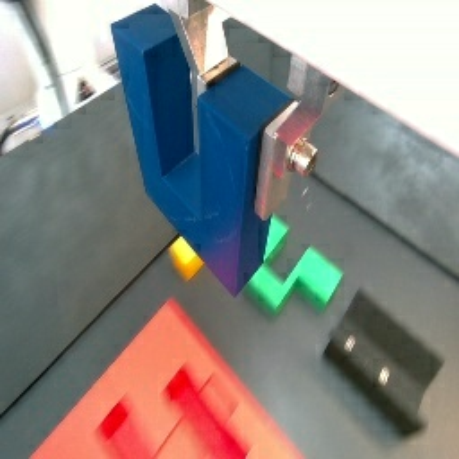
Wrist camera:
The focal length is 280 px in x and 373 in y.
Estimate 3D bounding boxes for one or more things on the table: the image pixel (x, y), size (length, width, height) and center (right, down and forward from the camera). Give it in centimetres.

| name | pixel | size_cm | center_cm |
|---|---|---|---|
| black metal bracket | [393, 368] | [11.7, 9.2, 4.9] | [20.1, 12.9, 37.3] |

